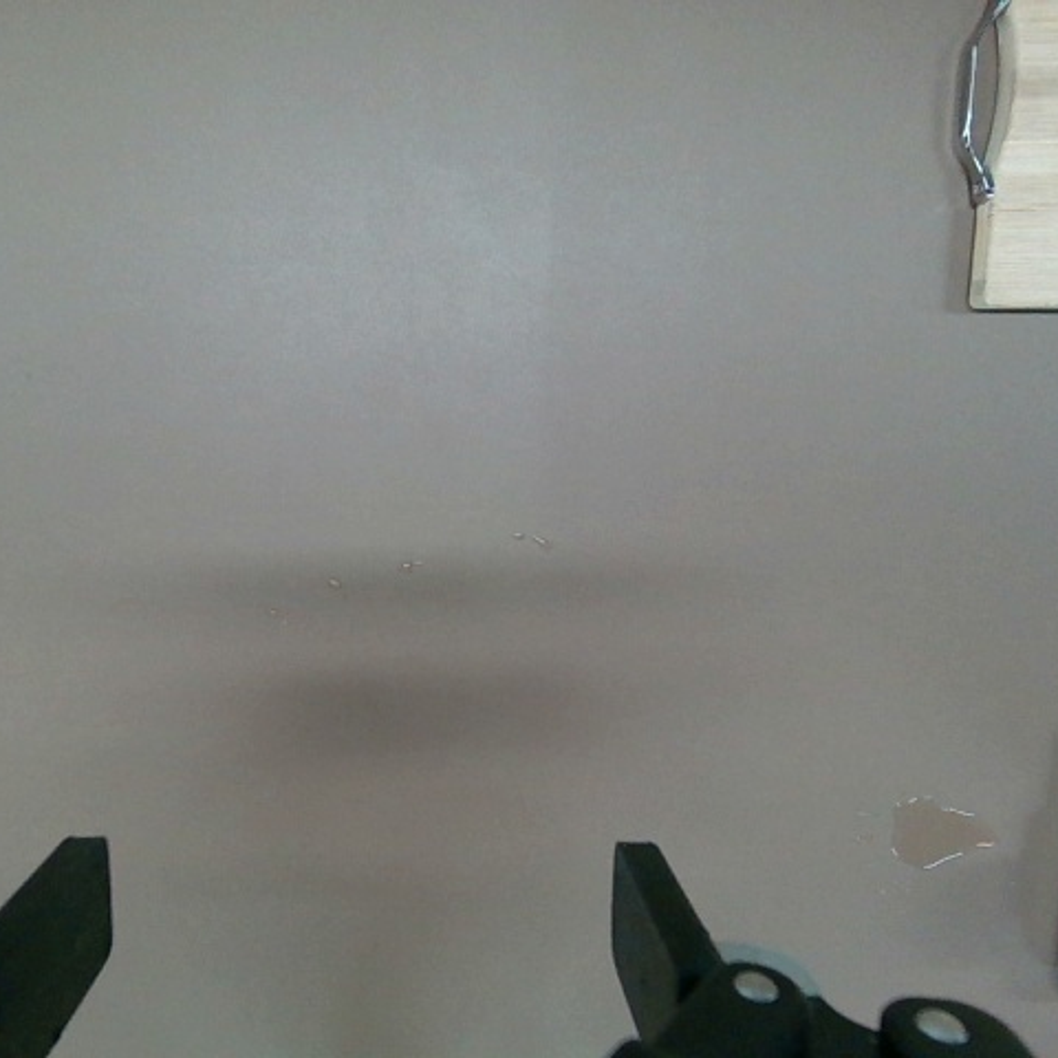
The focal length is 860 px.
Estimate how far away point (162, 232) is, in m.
0.506
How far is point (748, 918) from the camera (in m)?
0.576
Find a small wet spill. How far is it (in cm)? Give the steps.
Pixel: (933, 836)
Opposite edges: (893, 834), (995, 834)
Apparent size = 995 - 893 = 102 px
Actual size: about 6.7 cm
Depth = focal length * actual size / apparent size = 860 * 6.7 / 102 = 56.5 cm
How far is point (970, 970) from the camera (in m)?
0.580
